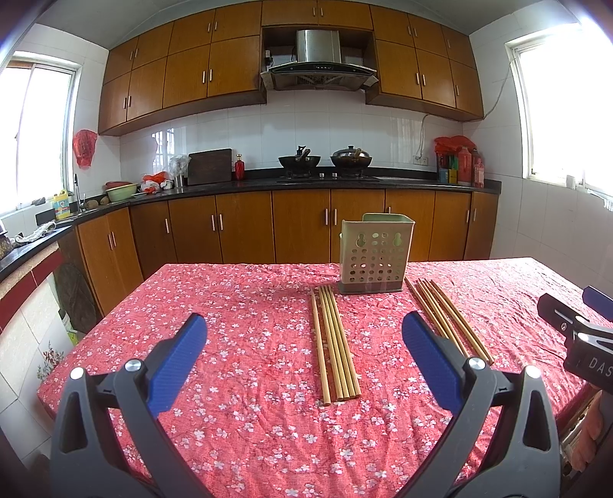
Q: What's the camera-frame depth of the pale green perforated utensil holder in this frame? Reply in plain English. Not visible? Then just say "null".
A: The pale green perforated utensil holder appears at a camera distance of 41 cm.
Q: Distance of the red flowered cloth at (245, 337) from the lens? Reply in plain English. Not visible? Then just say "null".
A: From where the picture was taken, the red flowered cloth at (245, 337) is about 32 cm away.
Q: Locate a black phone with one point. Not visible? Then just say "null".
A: null
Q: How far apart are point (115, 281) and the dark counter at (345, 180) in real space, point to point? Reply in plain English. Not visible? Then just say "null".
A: Measured point to point, point (115, 281) and the dark counter at (345, 180) are 177 cm apart.
